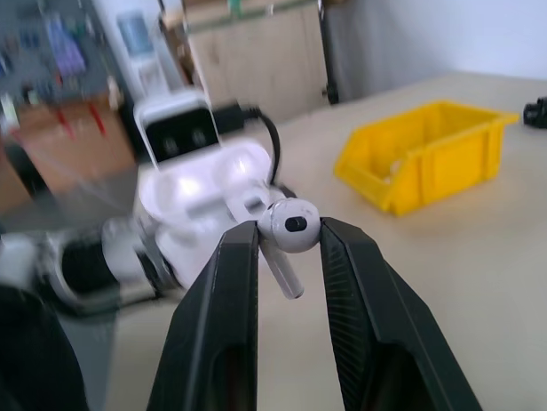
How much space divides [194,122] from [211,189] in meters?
0.04

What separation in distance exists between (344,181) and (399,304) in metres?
0.40

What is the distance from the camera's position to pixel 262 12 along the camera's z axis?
39.58 inches

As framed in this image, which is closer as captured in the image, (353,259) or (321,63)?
(353,259)

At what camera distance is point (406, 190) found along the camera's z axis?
0.38 m

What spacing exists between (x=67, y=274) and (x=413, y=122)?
441 millimetres

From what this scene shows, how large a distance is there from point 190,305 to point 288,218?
0.139 ft

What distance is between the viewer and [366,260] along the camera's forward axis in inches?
2.87

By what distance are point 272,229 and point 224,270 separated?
3.2cm

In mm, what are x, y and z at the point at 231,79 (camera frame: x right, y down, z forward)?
(-129, -383, 1061)

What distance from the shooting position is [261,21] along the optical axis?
1015mm

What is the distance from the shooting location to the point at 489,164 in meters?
0.40

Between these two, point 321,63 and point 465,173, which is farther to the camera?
point 321,63

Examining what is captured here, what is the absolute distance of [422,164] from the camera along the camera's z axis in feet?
1.19

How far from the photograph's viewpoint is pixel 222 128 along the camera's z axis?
0.21m

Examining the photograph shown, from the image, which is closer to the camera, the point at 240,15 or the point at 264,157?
the point at 264,157

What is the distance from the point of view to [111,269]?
0.965 ft

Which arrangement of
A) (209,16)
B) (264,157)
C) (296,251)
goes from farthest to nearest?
1. (209,16)
2. (264,157)
3. (296,251)

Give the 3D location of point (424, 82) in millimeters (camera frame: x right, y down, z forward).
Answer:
(374, -306, 865)

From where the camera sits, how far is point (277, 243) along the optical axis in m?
0.10

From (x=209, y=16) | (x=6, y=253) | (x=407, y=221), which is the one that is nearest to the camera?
(x=6, y=253)

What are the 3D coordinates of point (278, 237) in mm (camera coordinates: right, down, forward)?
(1, 9, 99)
